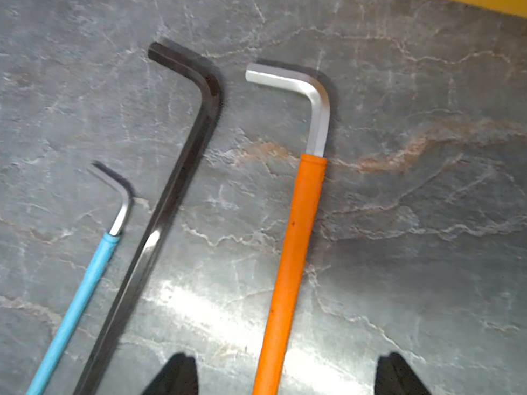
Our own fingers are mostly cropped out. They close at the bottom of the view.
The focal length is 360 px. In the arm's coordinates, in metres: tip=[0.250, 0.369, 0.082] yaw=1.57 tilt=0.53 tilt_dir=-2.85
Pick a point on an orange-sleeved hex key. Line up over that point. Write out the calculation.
Orange-sleeved hex key: pixel (289, 258)
Spot straight below the gripper: (306, 301)
Offset right in the image ≈ -0.007 m
Offset up in the image ≈ 0.019 m
Image right, in the arm's axes = (cos(yaw), sin(yaw)) = (cos(1.57), sin(1.57)) = (0.001, 1.000)
Image up, in the arm's axes = (-sin(yaw), cos(yaw)) = (-1.000, 0.001)
Move = offset right × image right + offset up × image up = -0.007 × (0.001, 1.000) + 0.019 × (-1.000, 0.001) = (-0.019, -0.007) m
Goal = tip + move = (0.250, 0.369) + (-0.019, -0.007) = (0.231, 0.362) m
Length of the move = √((-0.019)² + (-0.007)²) = 0.02025 m
Lined up already (within 0.02 m)? 0.02025 ≥ 0.02, so no
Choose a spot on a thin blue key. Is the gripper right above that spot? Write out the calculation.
Thin blue key: pixel (76, 314)
Spot straight below the gripper: (306, 301)
Offset right in the image ≈ -0.111 m
Offset up in the image ≈ -0.010 m
Image right, in the arm's axes = (cos(yaw), sin(yaw)) = (cos(1.57), sin(1.57)) = (0.001, 1.000)
Image up, in the arm's axes = (-sin(yaw), cos(yaw)) = (-1.000, 0.001)
Move = offset right × image right + offset up × image up = -0.111 × (0.001, 1.000) + (-0.010) × (-1.000, 0.001) = (0.010, -0.111) m
Goal = tip + move = (0.250, 0.369) + (0.010, -0.111) = (0.260, 0.258) m
Length of the move = √(0.010² + (-0.111)²) = 0.111 m
Lined up (within 0.02 m)? 0.111 ≥ 0.02, so no
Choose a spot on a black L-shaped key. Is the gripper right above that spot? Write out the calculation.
Black L-shaped key: pixel (153, 237)
Spot straight below the gripper: (306, 301)
Offset right in the image ≈ -0.071 m
Offset up in the image ≈ 0.026 m
Image right, in the arm's axes = (cos(yaw), sin(yaw)) = (cos(1.57), sin(1.57)) = (0.001, 1.000)
Image up, in the arm's axes = (-sin(yaw), cos(yaw)) = (-1.000, 0.001)
Move = offset right × image right + offset up × image up = -0.071 × (0.001, 1.000) + 0.026 × (-1.000, 0.001) = (-0.026, -0.071) m
Goal = tip + move = (0.250, 0.369) + (-0.026, -0.071) = (0.224, 0.298) m
Length of the move = √((-0.026)² + (-0.071)²) = 0.076 m
Lined up (within 0.02 m)? 0.076 ≥ 0.02, so no
